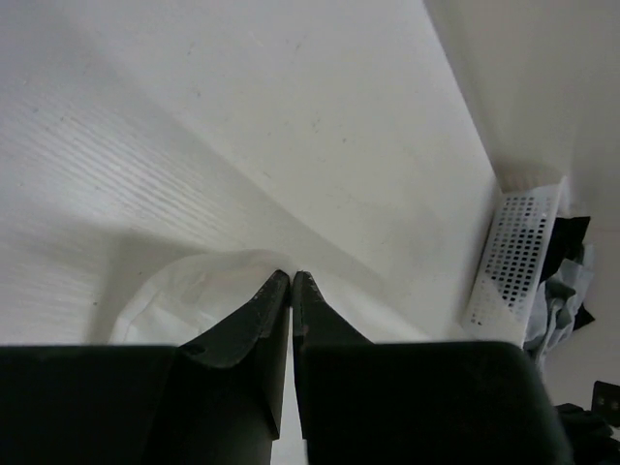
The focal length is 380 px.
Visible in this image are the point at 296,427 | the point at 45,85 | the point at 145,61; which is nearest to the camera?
the point at 45,85

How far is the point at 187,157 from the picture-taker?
0.766ft

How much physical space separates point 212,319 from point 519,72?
48.6 centimetres

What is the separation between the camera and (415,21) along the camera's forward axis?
1.325 feet

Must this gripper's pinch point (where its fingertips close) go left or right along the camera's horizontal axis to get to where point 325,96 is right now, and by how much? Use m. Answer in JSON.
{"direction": "right", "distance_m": 0.023}

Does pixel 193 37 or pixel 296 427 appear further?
pixel 296 427

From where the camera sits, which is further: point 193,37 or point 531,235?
point 531,235

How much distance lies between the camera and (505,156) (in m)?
0.669

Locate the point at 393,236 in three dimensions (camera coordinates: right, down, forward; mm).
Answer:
(107, -1, 444)

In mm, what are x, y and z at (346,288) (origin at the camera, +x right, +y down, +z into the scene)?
(44, 51, 387)

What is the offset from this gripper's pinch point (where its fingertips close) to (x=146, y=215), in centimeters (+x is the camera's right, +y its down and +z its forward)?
(-8.7, -3.0, 7.1)

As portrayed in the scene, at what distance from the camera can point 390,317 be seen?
1.548ft

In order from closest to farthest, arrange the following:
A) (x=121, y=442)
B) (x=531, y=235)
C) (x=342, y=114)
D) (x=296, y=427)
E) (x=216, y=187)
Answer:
1. (x=121, y=442)
2. (x=216, y=187)
3. (x=342, y=114)
4. (x=296, y=427)
5. (x=531, y=235)

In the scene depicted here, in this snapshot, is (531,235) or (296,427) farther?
(531,235)

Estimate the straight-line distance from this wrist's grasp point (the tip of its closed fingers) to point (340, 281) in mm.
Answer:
233

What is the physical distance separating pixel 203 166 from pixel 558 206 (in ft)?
2.083

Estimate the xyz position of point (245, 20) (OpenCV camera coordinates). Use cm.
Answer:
(-3.8, -14.4, 24.8)

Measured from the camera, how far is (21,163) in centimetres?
17.2

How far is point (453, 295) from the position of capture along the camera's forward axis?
0.629 m

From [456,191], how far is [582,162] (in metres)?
0.227

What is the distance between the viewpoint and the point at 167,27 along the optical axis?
0.211m

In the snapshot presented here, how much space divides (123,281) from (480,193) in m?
0.598

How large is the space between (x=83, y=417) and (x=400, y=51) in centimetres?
43.5

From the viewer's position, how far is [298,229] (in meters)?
0.320

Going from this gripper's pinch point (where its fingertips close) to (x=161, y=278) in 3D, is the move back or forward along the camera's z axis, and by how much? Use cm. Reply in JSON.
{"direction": "forward", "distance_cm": 8.4}

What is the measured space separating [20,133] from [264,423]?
173mm

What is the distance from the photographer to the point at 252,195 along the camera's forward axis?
276 millimetres
